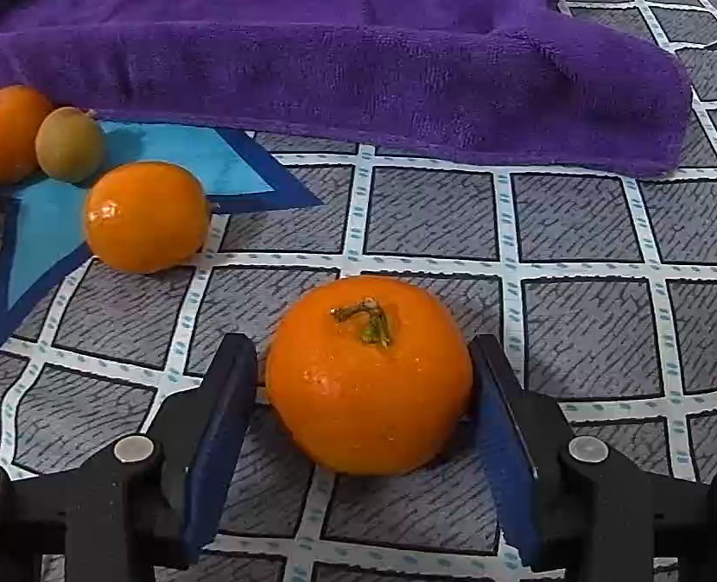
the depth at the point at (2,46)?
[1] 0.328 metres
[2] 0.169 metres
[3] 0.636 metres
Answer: [2]
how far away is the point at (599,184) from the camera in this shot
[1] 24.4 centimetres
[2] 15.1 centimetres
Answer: [2]
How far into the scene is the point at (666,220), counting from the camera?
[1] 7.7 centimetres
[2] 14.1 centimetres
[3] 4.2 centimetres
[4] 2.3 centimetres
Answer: [2]
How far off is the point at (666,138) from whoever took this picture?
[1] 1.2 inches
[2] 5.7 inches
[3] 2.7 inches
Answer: [2]
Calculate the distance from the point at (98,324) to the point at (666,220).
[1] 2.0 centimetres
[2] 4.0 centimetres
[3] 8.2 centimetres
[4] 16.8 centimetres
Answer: [4]
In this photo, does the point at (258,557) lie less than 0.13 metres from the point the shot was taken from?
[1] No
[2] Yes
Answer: [2]
